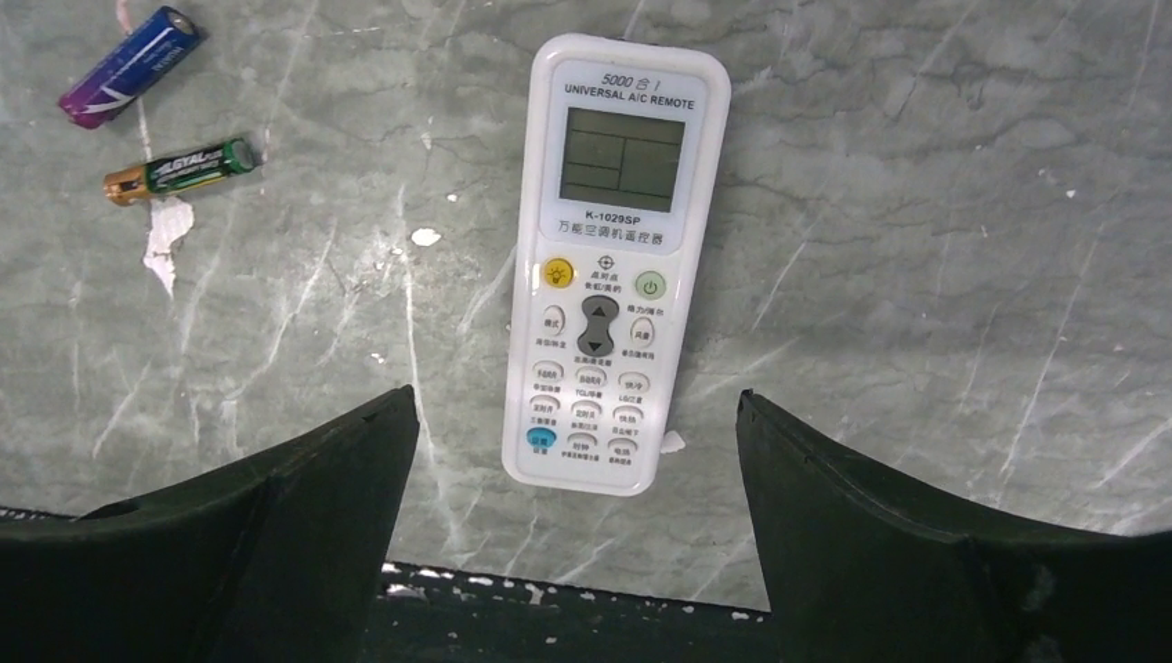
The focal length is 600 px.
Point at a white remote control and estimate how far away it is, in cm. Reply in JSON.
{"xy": [628, 100], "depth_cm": 14.5}
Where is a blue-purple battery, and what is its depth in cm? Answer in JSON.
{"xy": [165, 37], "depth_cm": 15.7}
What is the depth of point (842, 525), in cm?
8.4
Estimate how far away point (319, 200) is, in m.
0.181
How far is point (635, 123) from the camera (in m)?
0.147
